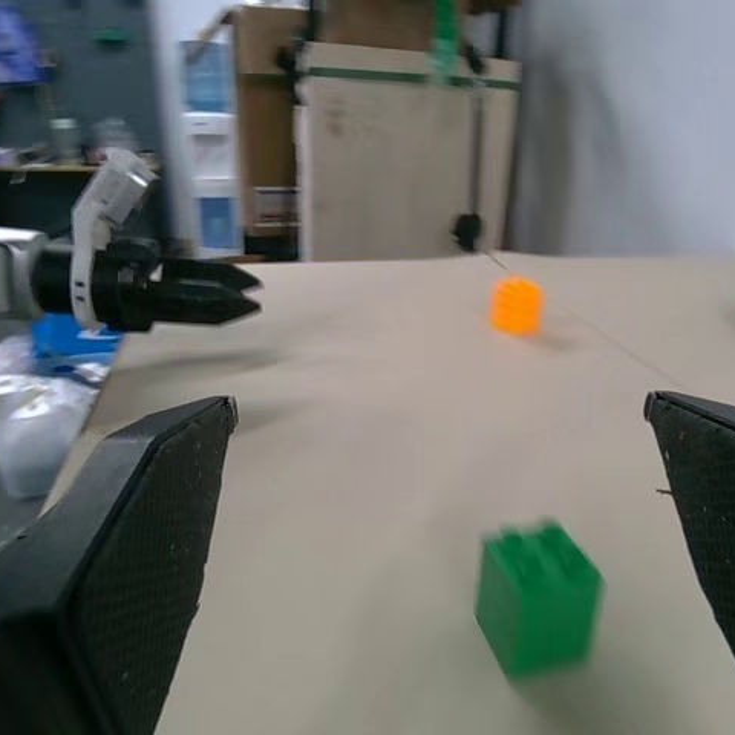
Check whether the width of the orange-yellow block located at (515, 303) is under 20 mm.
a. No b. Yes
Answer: a
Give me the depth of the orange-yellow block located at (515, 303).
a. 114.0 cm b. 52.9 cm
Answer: b
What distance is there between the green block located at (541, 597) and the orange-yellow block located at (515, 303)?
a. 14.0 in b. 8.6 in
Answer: a
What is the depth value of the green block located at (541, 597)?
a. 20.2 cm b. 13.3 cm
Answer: a
